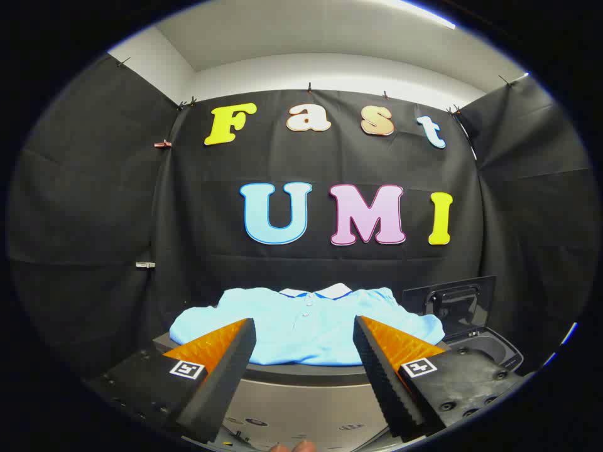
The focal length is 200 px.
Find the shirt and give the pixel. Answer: (308, 327)
